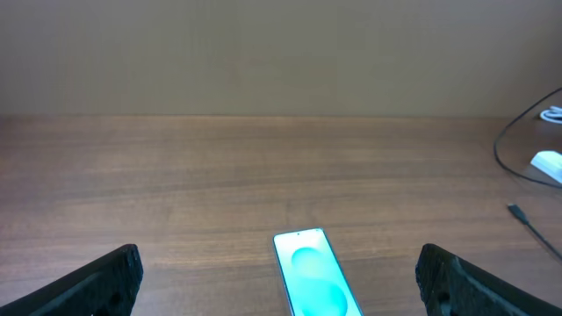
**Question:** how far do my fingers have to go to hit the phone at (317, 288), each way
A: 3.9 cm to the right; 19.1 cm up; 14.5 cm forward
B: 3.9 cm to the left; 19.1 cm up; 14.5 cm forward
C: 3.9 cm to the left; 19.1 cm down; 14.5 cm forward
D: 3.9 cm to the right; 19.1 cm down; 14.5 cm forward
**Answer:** D: 3.9 cm to the right; 19.1 cm down; 14.5 cm forward

